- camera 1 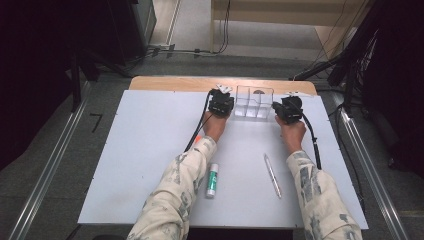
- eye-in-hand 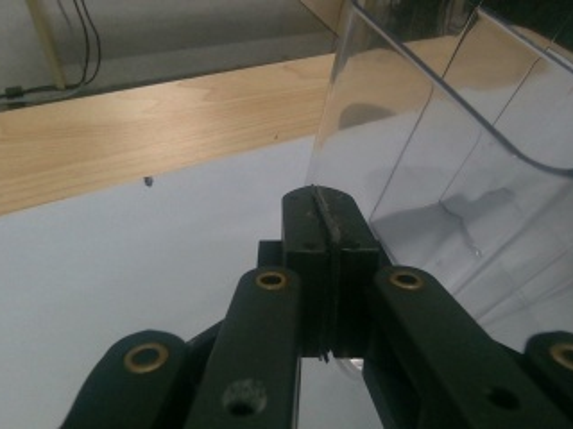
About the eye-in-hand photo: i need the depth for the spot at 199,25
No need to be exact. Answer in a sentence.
It's about 1696 mm away.
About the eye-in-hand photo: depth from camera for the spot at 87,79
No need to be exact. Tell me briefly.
1335 mm or so.
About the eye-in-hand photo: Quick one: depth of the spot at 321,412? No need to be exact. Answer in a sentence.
That's 129 mm.
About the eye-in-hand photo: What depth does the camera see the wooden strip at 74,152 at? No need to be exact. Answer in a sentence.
The camera is 214 mm from the wooden strip at 74,152.
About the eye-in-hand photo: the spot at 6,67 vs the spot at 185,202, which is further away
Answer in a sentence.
That's the spot at 6,67.
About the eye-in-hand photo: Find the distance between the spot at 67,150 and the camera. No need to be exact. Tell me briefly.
214 mm or so.
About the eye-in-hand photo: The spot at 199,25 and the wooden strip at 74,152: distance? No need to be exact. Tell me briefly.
Just about 1705 mm.
